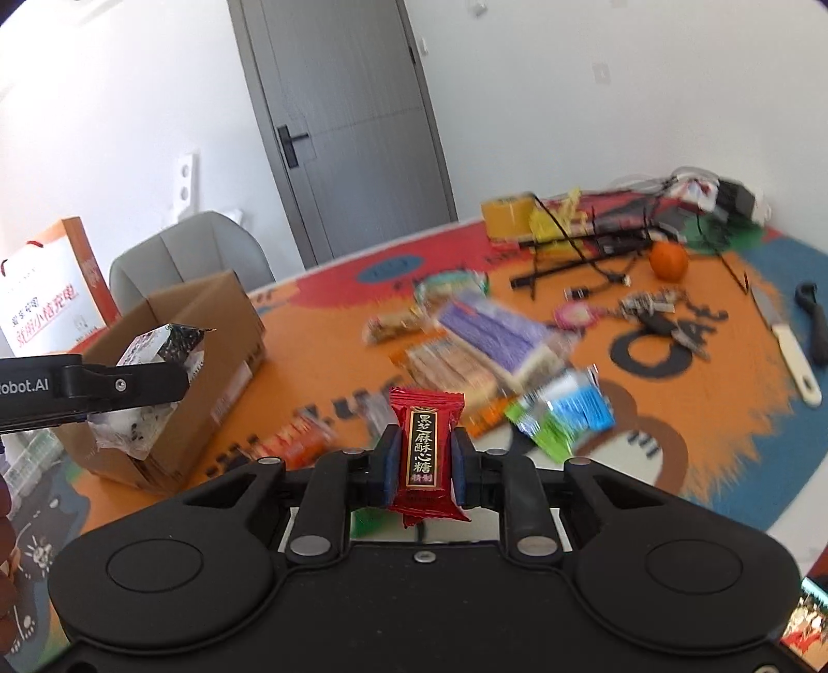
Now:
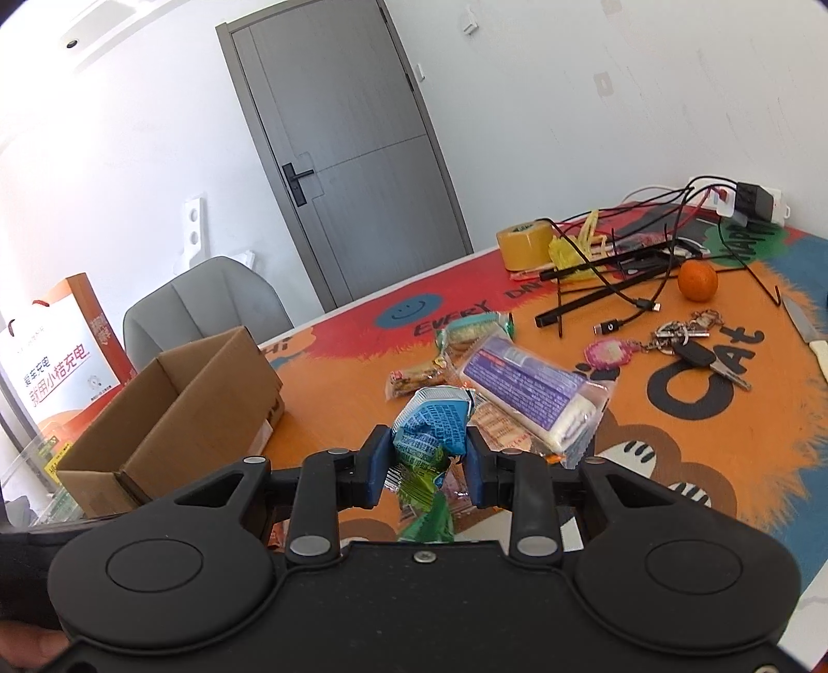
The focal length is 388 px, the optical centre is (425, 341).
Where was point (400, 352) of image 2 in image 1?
[379, 304]
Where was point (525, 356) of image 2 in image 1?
[496, 309]
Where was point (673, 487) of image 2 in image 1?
[627, 436]
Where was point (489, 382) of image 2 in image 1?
[461, 329]
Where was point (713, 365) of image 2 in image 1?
[675, 336]
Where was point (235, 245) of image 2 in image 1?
[225, 202]
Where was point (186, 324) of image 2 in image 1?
[171, 275]
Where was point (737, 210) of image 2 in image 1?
[718, 206]
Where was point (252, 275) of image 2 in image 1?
[240, 230]
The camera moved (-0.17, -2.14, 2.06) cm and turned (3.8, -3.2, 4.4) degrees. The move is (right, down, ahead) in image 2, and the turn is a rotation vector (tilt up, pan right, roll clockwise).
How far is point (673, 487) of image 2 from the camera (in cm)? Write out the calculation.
In image 1: (627, 436)
Lens distortion: too large to triangulate
Estimated depth ≈ 16.8 cm
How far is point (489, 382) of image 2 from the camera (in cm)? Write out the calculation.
In image 1: (461, 329)
Lens distortion: small
Corrected for the turn = (461, 329) rotated by (-3.8, 3.2, -4.4) degrees = (483, 351)
Parallax in y = 351 − 382 = -31 px
Pixels from centre = 351 − 341 = 10 px
Depth = (focal length × move down − pixels from centre × move ahead) / parallax = (388 × (-2.14) − 10 × 2.06) / (-31) = (-830.32 − 20.6) / (-31) = -850.92 / (-31) = 27.4 cm
